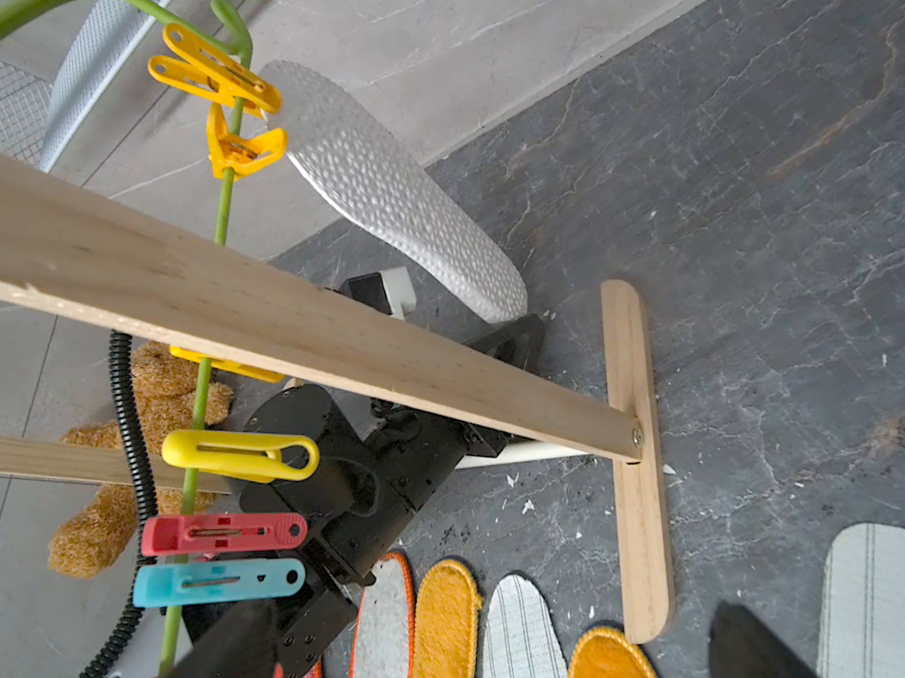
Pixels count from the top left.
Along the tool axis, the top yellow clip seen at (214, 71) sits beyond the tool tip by 20.6 centimetres.
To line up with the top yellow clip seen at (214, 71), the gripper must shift left.
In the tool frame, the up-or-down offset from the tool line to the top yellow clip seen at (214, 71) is 7.3 centimetres up.
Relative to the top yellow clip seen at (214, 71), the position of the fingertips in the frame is lower.
